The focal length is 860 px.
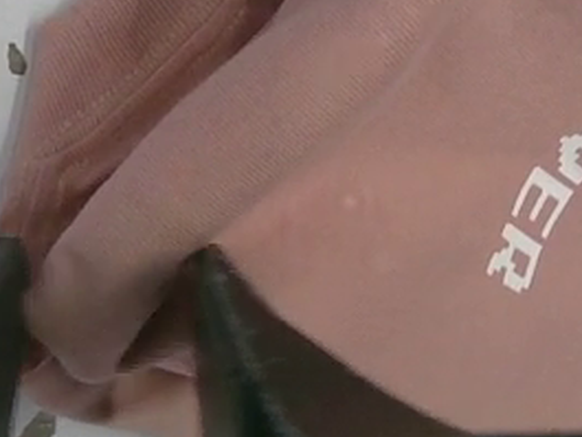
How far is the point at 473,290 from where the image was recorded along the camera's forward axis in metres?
0.196

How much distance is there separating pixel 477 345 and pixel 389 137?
5.3cm

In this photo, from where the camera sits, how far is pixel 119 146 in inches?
6.57

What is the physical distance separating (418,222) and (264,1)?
56mm

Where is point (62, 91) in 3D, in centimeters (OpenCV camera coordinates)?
(-4.5, -2.5, 16.3)

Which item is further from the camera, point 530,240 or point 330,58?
point 530,240

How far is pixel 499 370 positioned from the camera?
203mm

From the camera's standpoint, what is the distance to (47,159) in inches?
6.38

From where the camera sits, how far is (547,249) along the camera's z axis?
204mm

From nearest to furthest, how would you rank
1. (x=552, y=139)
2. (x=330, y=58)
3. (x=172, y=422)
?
1. (x=172, y=422)
2. (x=330, y=58)
3. (x=552, y=139)

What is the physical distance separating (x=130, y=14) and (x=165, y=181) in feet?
0.151

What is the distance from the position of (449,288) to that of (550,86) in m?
0.047

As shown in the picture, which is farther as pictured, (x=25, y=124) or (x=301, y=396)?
(x=25, y=124)

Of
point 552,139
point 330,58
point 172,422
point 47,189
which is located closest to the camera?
point 172,422

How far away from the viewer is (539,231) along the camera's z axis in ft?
0.663

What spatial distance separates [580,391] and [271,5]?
115 millimetres

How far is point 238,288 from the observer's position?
0.416 ft

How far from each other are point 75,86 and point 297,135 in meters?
0.052

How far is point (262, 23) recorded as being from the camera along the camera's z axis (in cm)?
17.7

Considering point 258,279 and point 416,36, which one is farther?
point 258,279

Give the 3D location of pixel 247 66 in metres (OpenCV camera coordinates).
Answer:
(-0.007, -0.024, 0.137)

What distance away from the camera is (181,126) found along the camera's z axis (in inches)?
5.47

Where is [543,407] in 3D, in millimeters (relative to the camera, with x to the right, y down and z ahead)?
(56, 42, 211)
